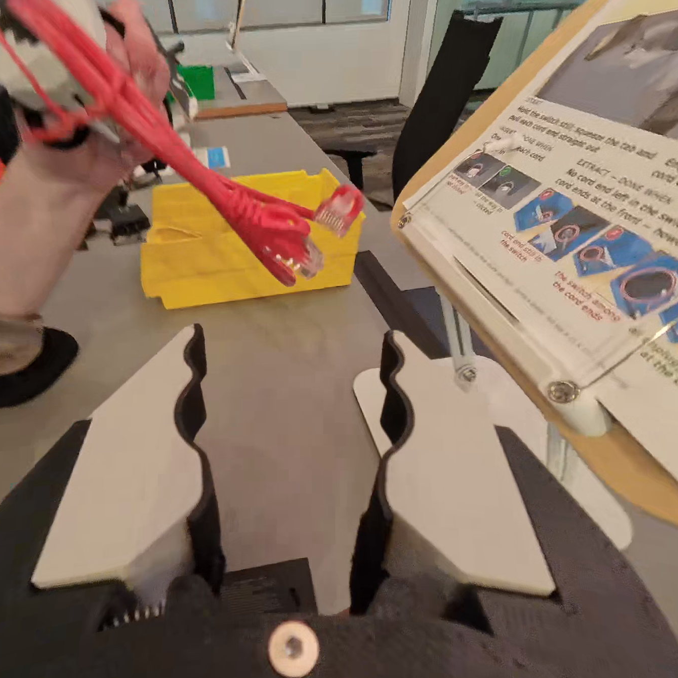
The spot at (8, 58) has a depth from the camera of 20.4cm.
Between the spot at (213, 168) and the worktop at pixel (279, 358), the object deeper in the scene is the spot at (213, 168).
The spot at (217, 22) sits 422.9cm from the camera.
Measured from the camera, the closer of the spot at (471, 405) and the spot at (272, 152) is the spot at (471, 405).
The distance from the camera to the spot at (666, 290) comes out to 20.7cm.
